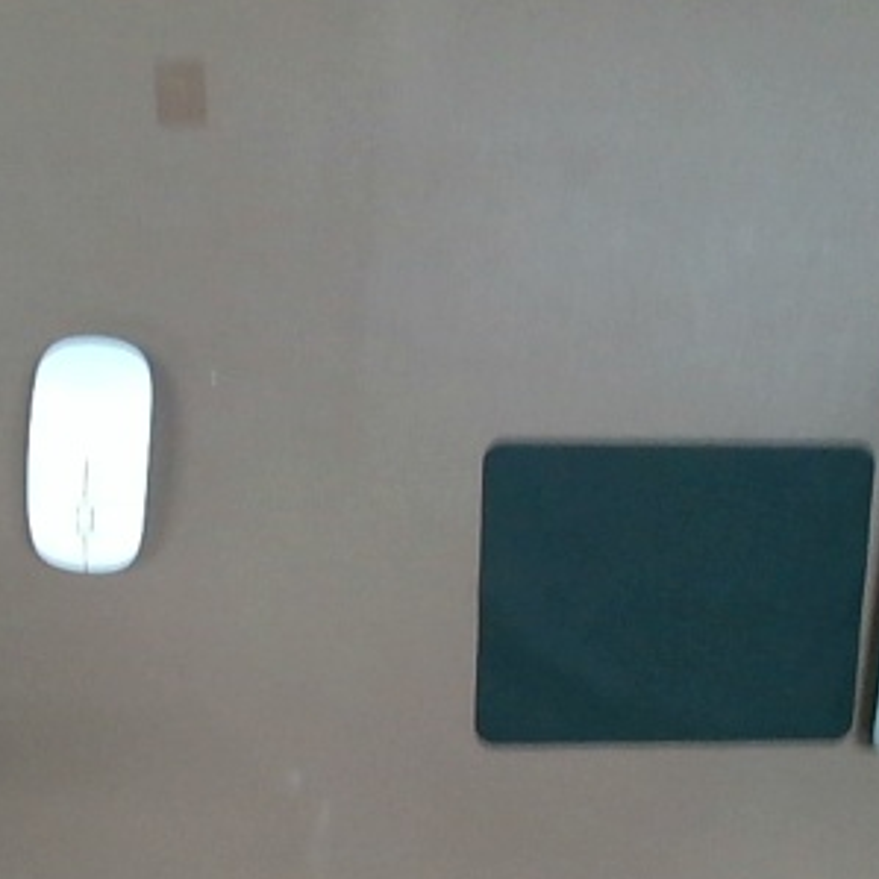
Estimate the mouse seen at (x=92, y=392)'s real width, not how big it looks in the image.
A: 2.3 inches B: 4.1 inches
A
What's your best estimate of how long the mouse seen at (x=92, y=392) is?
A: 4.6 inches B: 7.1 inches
A
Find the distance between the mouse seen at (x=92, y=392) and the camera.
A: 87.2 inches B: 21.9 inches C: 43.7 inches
B
